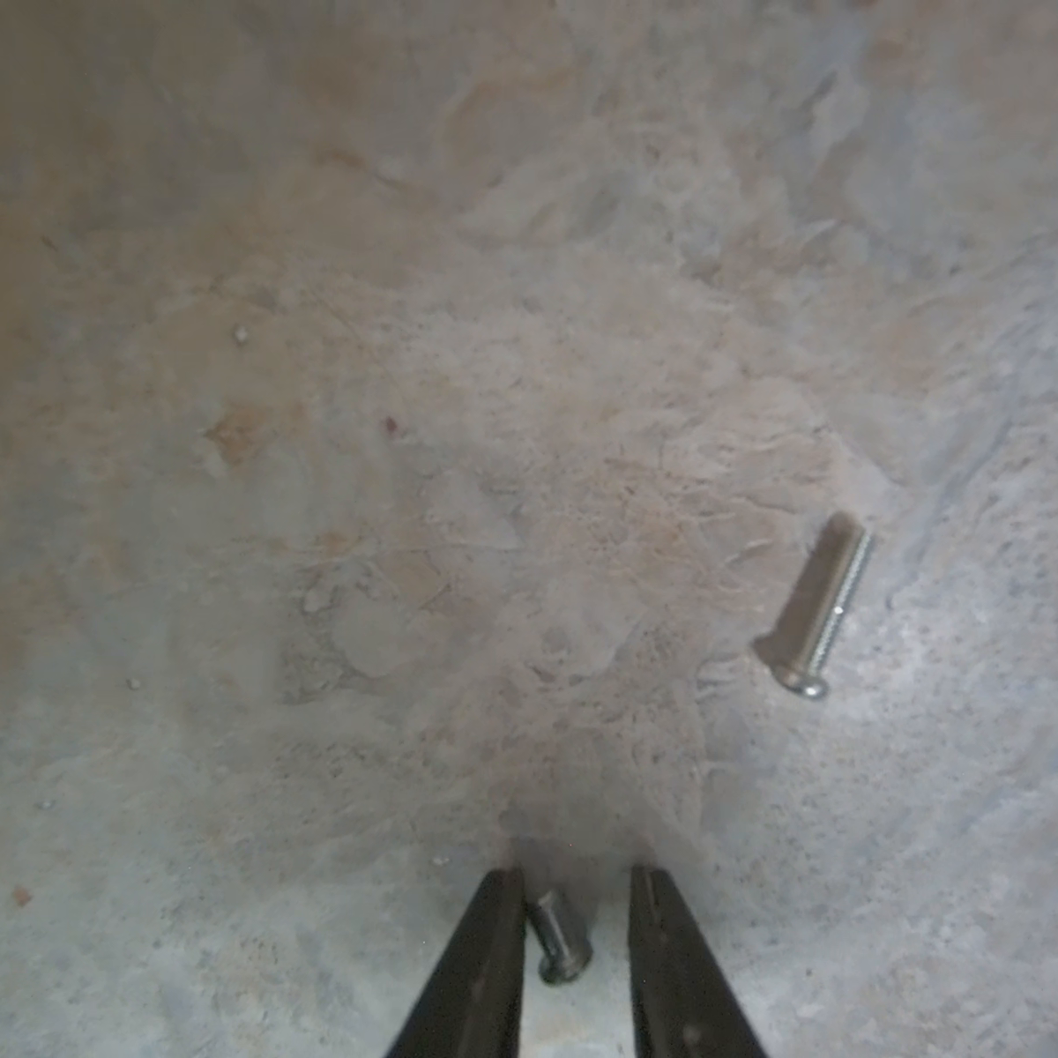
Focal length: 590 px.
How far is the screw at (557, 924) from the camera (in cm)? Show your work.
Physical size ≈ 1.5 cm
Endpoints: (550, 887), (570, 982)
Size in the image = √((570 - 550)² + (982 - 887)²) = 97 px
Depth = focal length · physical size / size in the image = 590 · 1.5 / 97 = 9.1 cm
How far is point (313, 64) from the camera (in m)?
0.067
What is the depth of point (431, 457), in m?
0.077
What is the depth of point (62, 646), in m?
0.085
